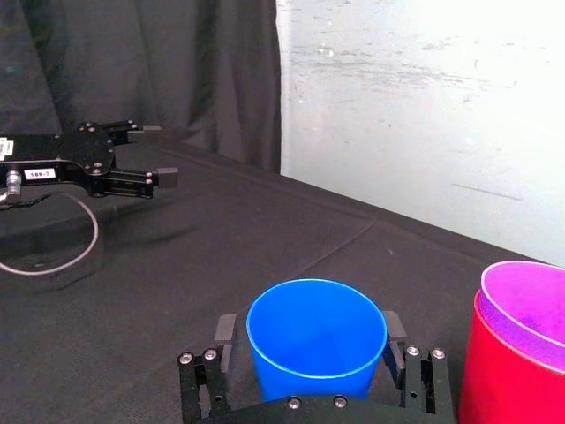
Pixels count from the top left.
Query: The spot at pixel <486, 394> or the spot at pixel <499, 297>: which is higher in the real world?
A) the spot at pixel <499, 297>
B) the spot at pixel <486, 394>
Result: A
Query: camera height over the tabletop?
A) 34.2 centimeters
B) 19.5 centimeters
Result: B
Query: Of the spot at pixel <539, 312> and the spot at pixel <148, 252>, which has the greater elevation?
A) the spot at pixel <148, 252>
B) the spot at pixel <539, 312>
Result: B
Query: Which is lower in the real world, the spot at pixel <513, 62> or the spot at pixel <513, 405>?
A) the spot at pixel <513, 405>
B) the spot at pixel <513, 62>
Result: A
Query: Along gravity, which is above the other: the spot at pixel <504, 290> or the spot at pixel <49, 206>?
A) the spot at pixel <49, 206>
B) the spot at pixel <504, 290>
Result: B
